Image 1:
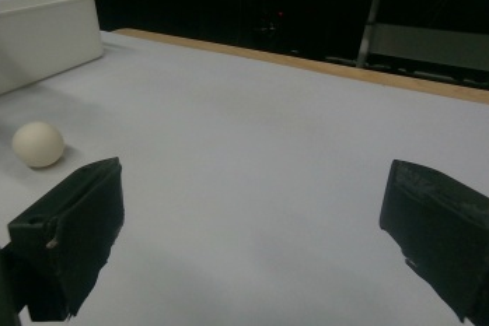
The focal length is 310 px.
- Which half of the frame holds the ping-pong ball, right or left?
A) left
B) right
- A) left
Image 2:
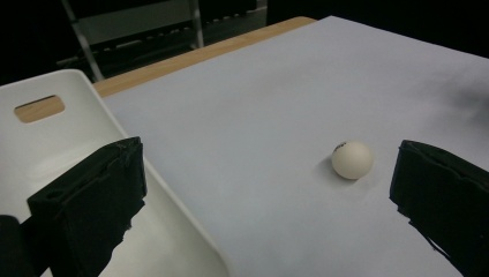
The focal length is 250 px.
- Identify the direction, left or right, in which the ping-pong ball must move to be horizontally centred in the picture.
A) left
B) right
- A) left
